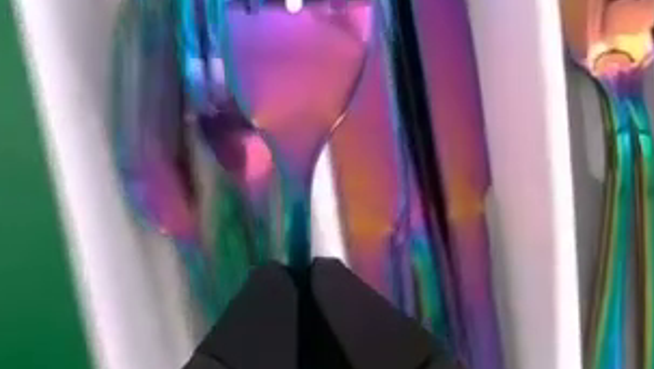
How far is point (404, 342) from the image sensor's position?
79 millimetres

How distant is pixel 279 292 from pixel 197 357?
0.069 feet

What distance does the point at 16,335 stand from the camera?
22.7 centimetres

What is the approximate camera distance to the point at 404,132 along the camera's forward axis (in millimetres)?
197

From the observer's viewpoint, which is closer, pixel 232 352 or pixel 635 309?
pixel 232 352

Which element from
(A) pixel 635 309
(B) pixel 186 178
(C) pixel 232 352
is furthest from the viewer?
(A) pixel 635 309

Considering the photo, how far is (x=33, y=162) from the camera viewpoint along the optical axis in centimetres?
22.0

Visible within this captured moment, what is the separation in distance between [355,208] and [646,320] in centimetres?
10.6

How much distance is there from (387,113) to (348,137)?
1.2cm

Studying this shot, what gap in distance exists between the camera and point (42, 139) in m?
0.22

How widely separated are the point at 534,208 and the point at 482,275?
0.081 ft

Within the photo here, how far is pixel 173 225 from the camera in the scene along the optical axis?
189mm

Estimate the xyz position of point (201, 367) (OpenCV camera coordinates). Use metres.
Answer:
(-0.013, 0.018, 0.069)

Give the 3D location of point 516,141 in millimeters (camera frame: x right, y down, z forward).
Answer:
(52, -12, 204)

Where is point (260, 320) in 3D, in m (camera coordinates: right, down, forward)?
(-0.008, 0.016, 0.081)

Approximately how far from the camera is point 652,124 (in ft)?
0.72

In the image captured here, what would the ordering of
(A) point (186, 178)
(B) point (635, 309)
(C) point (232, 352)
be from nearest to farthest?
(C) point (232, 352), (A) point (186, 178), (B) point (635, 309)

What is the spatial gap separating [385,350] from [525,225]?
143 mm

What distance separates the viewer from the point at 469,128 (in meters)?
0.20

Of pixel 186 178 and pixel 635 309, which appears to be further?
pixel 635 309

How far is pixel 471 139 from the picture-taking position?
204mm
